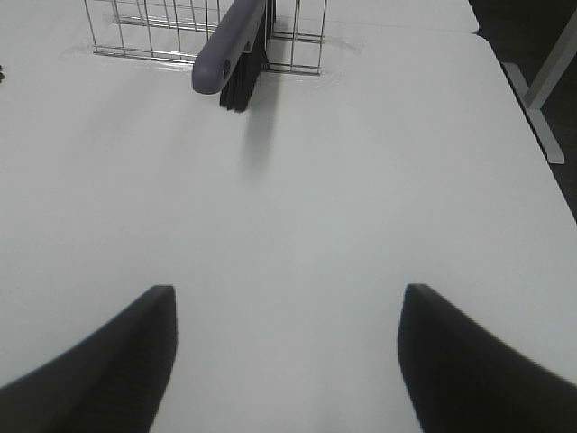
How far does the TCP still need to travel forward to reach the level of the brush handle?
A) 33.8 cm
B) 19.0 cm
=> A) 33.8 cm
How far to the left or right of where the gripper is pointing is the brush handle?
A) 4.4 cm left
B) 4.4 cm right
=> A) 4.4 cm left
